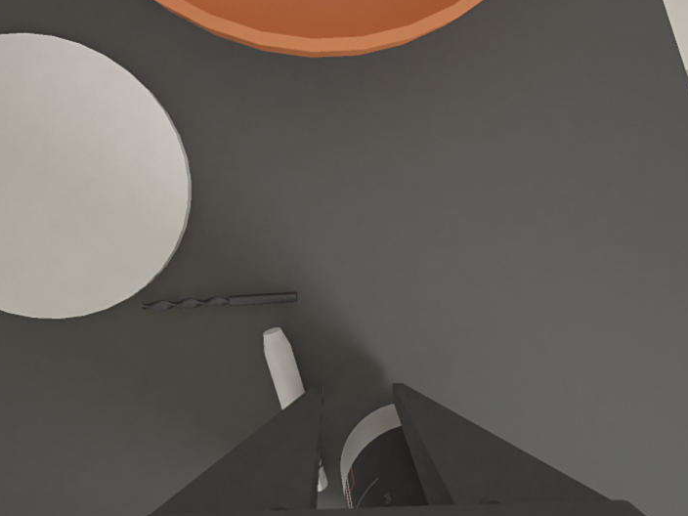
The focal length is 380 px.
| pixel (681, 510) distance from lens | 17.1 centimeters |
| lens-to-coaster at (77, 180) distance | 12.3 centimeters |
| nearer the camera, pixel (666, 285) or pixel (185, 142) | pixel (185, 142) |
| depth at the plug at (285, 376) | 13.3 centimeters |
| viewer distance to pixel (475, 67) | 13.6 centimeters |
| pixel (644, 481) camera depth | 16.7 centimeters |
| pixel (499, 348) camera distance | 15.1 centimeters |
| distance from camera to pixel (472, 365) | 15.1 centimeters |
